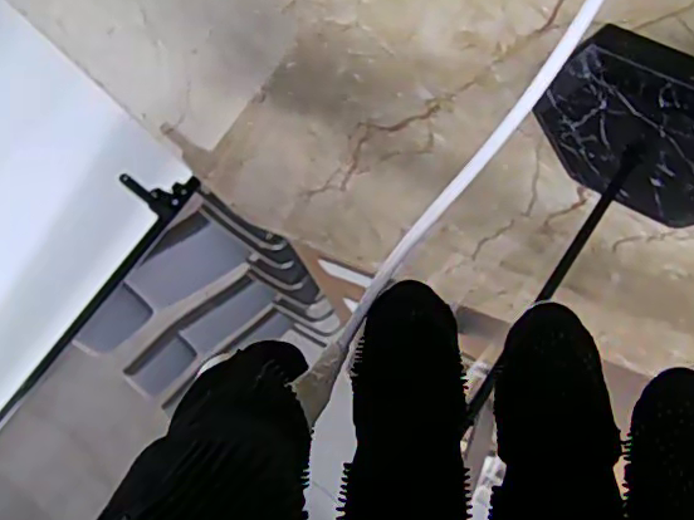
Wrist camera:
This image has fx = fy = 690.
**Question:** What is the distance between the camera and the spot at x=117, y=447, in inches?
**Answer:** 36.1

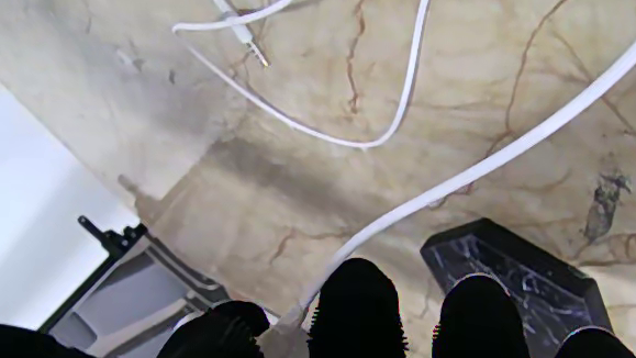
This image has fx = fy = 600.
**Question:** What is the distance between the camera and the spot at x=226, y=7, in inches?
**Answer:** 10.7

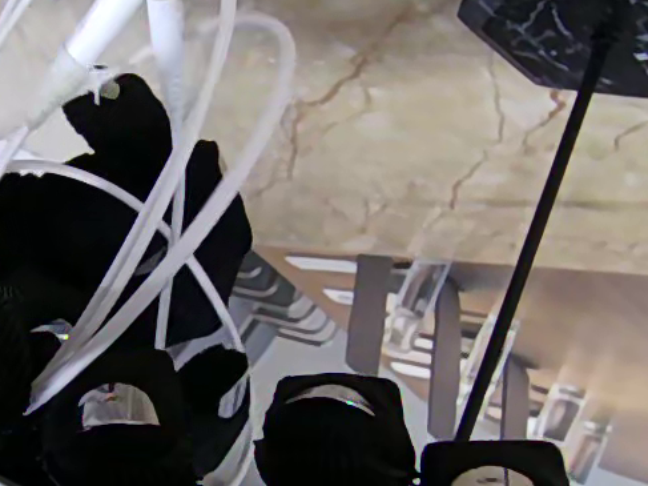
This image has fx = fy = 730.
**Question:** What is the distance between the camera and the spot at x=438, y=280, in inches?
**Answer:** 27.9

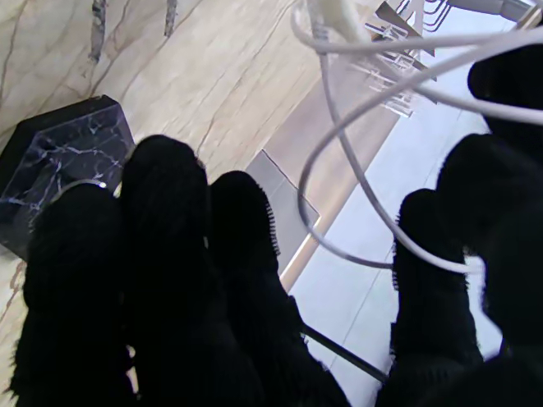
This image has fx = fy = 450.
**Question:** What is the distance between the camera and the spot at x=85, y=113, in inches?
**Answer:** 8.9

